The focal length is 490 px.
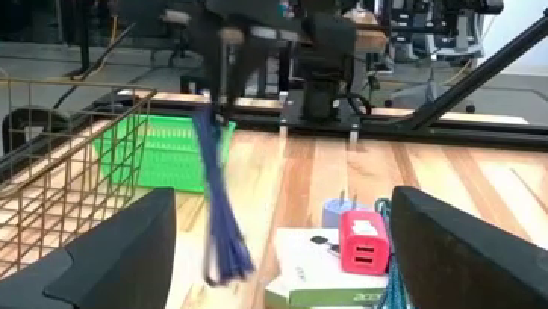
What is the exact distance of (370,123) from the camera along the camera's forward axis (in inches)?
30.46

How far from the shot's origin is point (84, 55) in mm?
3905

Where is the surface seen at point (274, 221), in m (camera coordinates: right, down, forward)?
(0.000, 0.069, 0.512)

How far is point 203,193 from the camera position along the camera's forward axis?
566mm

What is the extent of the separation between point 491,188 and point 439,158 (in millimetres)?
98

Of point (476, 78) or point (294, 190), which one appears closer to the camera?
point (294, 190)

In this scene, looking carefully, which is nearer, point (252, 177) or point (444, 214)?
point (444, 214)

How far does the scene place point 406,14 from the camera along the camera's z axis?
7.533 feet

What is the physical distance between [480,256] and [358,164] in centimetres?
59.9

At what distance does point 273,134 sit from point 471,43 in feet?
5.184

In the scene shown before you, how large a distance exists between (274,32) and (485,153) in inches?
19.06

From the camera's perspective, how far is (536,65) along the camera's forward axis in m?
3.886

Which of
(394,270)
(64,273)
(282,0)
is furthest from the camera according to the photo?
(394,270)

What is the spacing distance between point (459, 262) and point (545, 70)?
435.0 centimetres

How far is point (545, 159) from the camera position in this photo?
28.15 inches

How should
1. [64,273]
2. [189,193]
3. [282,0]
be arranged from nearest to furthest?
[64,273], [282,0], [189,193]

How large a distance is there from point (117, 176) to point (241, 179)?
0.485 feet

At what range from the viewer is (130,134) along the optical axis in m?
0.557

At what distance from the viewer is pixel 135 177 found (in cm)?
56.5

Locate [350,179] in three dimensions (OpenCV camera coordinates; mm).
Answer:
(94, 30, 621)

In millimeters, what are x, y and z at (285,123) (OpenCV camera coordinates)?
(16, -49, 766)

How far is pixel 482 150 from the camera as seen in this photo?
74.3 centimetres

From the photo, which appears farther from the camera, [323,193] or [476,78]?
[476,78]
